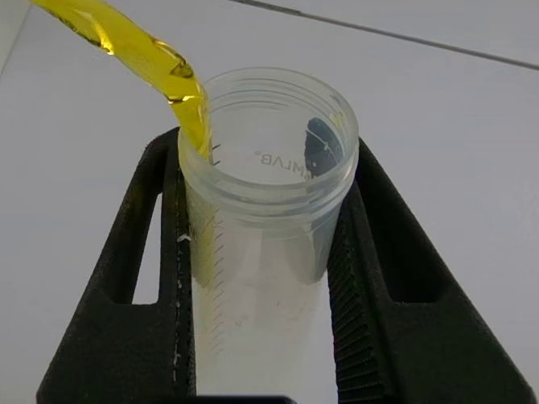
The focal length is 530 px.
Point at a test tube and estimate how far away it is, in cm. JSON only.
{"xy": [269, 123], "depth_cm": 16.3}
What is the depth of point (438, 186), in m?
0.35
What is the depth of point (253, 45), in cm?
38.2
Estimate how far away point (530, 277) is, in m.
0.33
